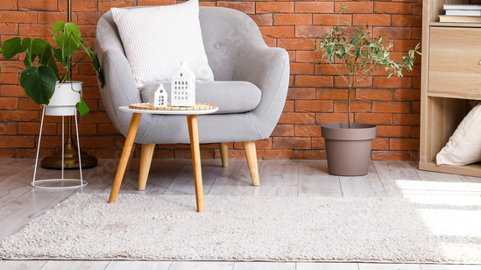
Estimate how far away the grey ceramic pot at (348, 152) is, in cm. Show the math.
Edge pixels: (321, 134), (376, 134)
Actual span ≈ 27.0 cm
Apparent span = 376 - 321 = 55 px
Focal length ≈ 770 px
Depth = focal length * actual span / apparent span = 770 * 27.0 / 55 = 378.0 cm
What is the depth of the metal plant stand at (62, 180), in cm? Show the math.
Edge pixels: (58, 105), (58, 189)
Actual span ≈ 38.8 cm
Apparent span = 189 - 105 = 84 px
Depth = focal length * actual span / apparent span = 770 * 38.8 / 84 = 355.7 cm
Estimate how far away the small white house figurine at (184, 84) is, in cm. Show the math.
Edge pixels: (183, 61), (182, 106)
Actual span ≈ 17.6 cm
Apparent span = sqrt((183 - 182)^2 + (106 - 61)^2) = 45 px
Depth = focal length * actual span / apparent span = 770 * 17.6 / 45 = 301.2 cm
